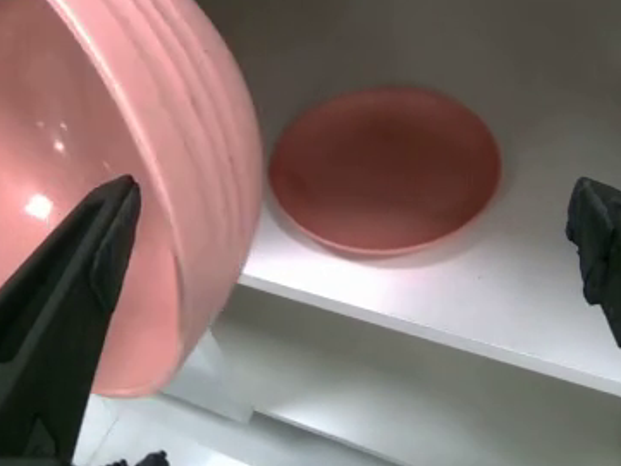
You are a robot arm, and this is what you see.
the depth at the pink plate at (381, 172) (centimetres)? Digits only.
37.9
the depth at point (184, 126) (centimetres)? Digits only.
12.8
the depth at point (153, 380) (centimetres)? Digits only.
16.3
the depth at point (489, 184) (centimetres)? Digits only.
34.9
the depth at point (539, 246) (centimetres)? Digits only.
33.2
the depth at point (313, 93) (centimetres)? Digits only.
44.0
